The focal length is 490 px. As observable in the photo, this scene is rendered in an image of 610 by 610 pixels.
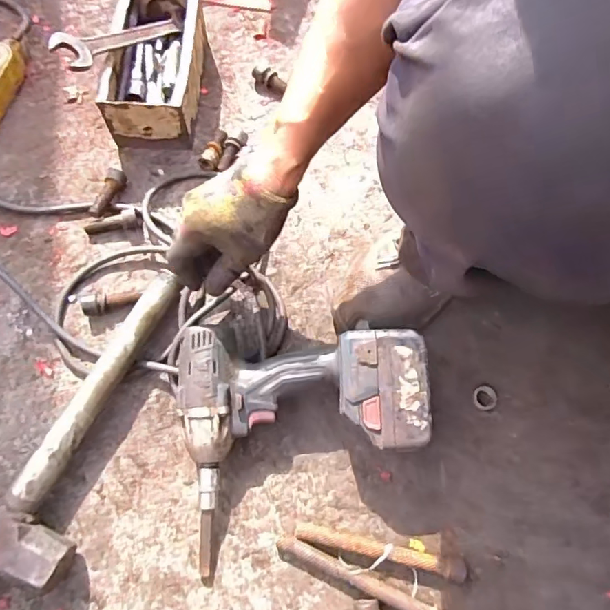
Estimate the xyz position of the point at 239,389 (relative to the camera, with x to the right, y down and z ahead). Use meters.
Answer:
(-0.066, 0.084, 0.487)

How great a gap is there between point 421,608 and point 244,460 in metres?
0.22

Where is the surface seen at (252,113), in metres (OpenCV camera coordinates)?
(-0.073, -0.266, 0.680)

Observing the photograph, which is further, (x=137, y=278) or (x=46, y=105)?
(x=46, y=105)

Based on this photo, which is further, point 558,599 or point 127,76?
point 127,76

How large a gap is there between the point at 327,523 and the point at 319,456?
66 millimetres

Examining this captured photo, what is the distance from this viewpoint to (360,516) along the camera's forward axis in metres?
0.50

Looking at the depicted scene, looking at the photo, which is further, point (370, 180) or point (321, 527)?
point (370, 180)

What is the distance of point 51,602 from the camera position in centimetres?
45.8

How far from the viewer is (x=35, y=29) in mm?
708

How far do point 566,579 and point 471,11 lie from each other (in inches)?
20.91

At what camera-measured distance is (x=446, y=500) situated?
1.652 feet

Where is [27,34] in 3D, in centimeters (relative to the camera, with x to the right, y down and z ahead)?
(-39.7, -38.9, 70.1)

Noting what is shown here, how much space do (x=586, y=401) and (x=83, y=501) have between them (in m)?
0.55

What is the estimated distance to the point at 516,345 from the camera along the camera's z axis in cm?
57.4

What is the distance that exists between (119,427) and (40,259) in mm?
228

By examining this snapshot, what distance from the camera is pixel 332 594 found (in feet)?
1.55

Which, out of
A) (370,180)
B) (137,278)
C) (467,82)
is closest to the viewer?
(467,82)

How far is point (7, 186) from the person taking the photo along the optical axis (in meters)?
0.62

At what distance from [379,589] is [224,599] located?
14.9 cm

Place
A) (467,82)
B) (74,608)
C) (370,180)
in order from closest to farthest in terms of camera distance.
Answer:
(467,82), (74,608), (370,180)

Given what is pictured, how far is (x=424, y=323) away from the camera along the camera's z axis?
1.882 ft

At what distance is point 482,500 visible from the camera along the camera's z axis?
511 mm
